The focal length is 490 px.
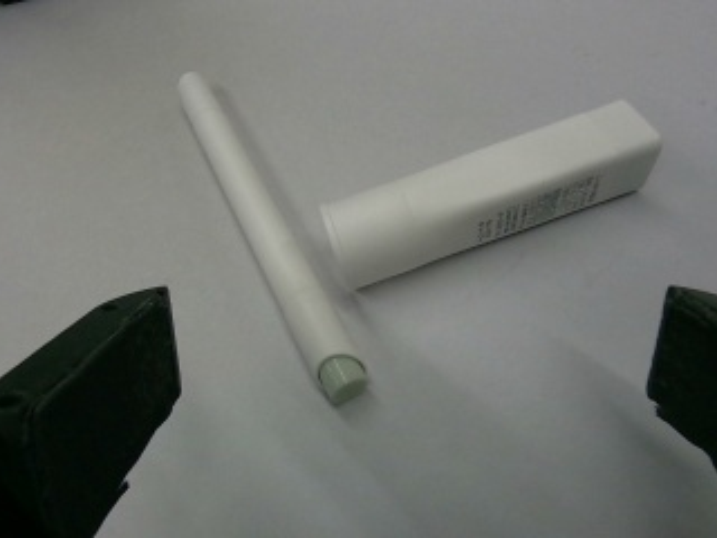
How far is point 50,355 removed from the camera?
6.5 centimetres

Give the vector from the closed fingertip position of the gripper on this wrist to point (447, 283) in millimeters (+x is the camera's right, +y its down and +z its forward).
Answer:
(13, -2, 21)

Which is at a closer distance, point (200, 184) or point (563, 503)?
point (563, 503)

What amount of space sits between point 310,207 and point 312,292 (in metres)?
0.04

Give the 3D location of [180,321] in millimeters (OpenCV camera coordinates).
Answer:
(-52, 15, 144)

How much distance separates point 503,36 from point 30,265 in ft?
0.62

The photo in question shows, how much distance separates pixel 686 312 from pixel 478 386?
0.05 metres

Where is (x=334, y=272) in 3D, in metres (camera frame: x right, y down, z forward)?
(-0.007, 0.001, 0.142)

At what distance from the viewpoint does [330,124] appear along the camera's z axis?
17.6cm

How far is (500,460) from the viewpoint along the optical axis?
0.351 ft

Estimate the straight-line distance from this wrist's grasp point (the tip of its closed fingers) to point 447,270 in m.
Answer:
0.03

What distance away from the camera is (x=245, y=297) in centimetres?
14.4

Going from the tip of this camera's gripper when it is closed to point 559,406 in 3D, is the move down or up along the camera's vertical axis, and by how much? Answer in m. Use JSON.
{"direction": "down", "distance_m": 0.025}

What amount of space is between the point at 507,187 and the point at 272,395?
0.08m

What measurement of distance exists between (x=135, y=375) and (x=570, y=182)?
0.11 meters

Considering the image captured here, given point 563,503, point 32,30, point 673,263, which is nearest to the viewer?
point 563,503

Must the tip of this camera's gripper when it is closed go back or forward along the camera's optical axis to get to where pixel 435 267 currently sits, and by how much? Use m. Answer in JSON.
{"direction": "forward", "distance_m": 0.024}

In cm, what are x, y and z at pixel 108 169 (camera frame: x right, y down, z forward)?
(-9.6, -3.8, 18.8)

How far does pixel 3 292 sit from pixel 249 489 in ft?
0.38

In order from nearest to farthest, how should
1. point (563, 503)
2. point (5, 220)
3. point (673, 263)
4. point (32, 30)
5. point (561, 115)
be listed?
point (563, 503) < point (673, 263) < point (561, 115) < point (5, 220) < point (32, 30)

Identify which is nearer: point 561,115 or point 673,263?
point 673,263

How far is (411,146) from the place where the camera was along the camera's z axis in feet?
0.53

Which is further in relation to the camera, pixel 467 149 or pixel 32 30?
pixel 32 30

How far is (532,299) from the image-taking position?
12.5 centimetres

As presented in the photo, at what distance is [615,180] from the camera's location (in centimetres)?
12.8

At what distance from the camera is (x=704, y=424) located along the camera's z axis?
7.5 centimetres

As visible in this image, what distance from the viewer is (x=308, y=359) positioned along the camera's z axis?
0.12 meters
